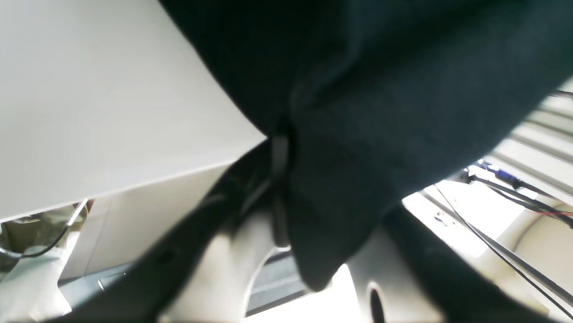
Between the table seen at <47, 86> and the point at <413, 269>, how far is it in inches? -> The distance is about 6.8 inches.
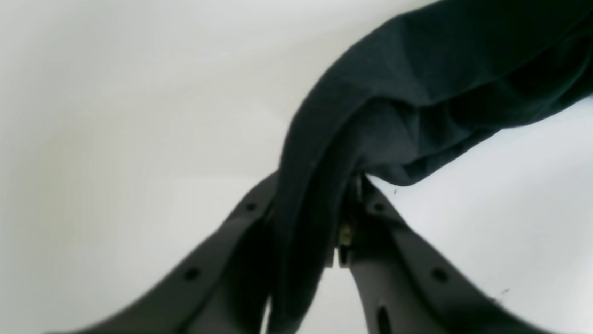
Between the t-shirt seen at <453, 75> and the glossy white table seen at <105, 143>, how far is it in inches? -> The distance is about 8.3 inches.
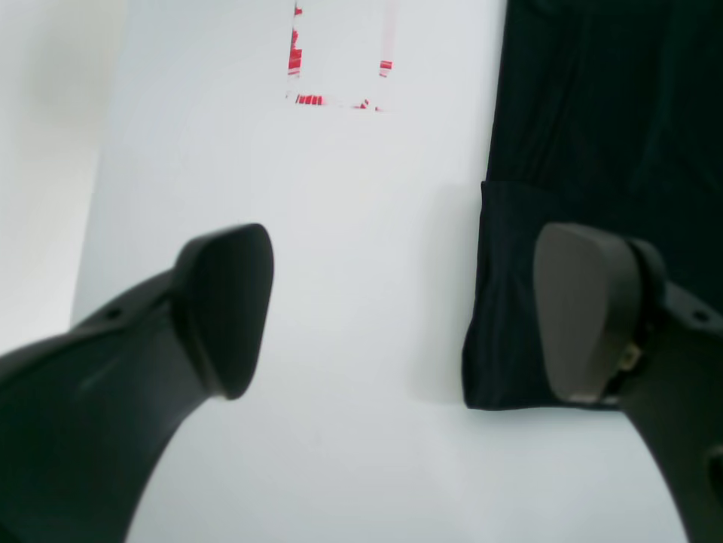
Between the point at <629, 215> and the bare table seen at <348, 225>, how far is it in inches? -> The distance is about 8.4 inches.
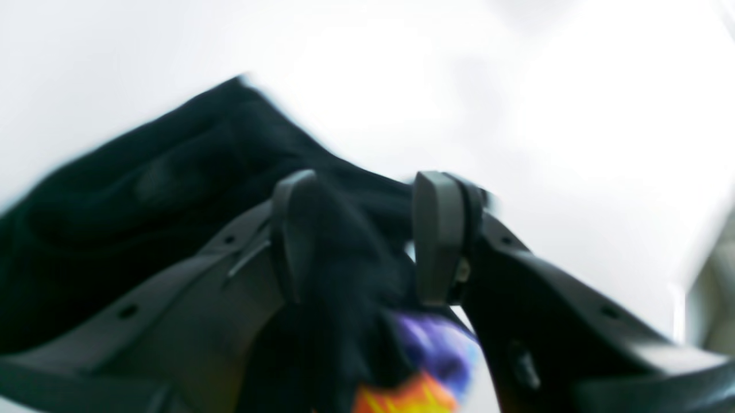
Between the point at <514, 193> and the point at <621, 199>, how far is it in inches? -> The distance is about 4.6 inches.
